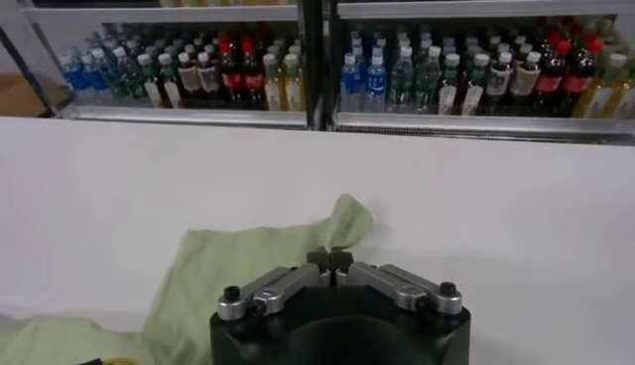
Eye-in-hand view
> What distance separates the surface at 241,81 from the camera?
108.6 cm
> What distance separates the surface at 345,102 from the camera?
106.1 cm
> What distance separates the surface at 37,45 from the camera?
110.3 cm
